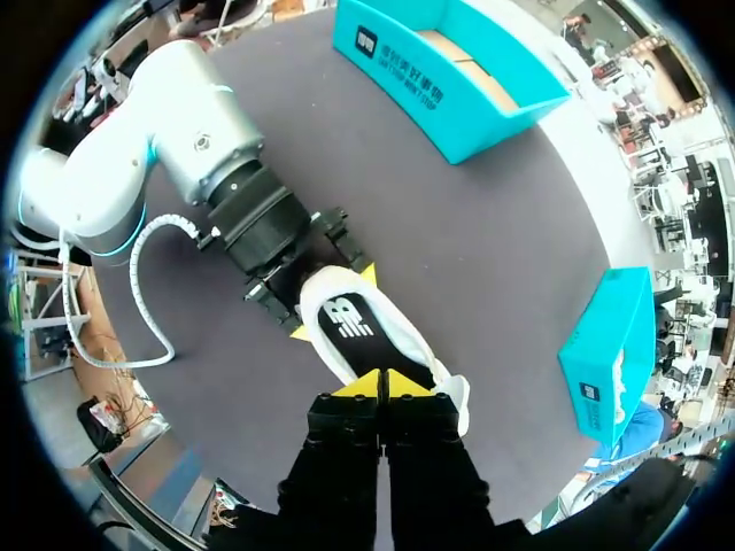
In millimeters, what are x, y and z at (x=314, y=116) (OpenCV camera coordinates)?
(-108, -254, 296)

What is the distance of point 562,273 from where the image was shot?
38.6cm

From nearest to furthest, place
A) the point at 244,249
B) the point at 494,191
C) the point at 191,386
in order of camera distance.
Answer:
the point at 244,249 → the point at 191,386 → the point at 494,191

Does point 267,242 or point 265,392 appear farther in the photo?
point 265,392

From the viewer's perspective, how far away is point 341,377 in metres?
0.218

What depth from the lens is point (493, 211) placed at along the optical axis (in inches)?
13.84

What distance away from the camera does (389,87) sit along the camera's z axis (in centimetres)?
30.3

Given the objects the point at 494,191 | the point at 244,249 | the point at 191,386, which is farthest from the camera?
the point at 494,191

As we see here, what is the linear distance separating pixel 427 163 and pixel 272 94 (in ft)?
0.953

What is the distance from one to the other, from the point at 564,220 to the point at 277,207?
1.699ft

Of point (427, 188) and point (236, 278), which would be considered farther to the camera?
point (427, 188)

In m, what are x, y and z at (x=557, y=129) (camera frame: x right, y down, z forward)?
(0.456, -0.404, 0.417)

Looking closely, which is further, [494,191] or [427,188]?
[494,191]

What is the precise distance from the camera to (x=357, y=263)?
0.252m

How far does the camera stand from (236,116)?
0.142m

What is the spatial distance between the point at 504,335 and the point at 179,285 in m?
0.501

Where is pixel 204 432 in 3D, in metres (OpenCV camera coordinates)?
(-0.285, 0.238, 0.247)

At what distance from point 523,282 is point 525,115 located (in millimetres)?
269

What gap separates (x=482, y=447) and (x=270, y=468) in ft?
1.216

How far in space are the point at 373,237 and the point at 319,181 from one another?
0.106m

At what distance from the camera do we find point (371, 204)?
1.020ft

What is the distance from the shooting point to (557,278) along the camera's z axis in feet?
1.254

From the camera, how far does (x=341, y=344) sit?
0.867 ft
